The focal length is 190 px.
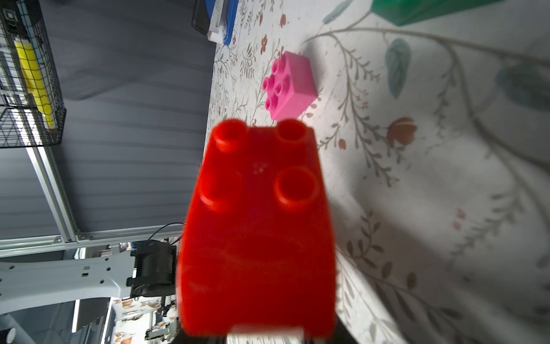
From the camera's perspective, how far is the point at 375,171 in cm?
8.9

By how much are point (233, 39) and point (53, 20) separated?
34.5 centimetres

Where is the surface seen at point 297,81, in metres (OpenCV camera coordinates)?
(0.020, -0.052, 0.122)

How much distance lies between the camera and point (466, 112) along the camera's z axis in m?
0.062

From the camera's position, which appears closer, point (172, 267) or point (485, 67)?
point (485, 67)

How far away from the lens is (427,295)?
0.229 feet

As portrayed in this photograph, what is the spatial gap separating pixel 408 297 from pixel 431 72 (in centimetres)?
8.0

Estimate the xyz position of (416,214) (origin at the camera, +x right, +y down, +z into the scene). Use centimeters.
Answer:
(5.7, 1.6, 7.4)

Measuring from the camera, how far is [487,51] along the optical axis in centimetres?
5.8

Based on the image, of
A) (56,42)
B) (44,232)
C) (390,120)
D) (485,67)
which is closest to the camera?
(485,67)

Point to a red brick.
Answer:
(255,226)

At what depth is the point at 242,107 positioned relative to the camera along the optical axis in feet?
0.849

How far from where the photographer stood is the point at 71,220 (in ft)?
1.876

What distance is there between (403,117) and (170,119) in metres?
0.551

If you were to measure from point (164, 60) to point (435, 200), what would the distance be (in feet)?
1.738

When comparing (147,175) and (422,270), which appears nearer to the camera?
(422,270)

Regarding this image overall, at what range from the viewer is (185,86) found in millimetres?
481

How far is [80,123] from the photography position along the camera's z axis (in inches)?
17.94
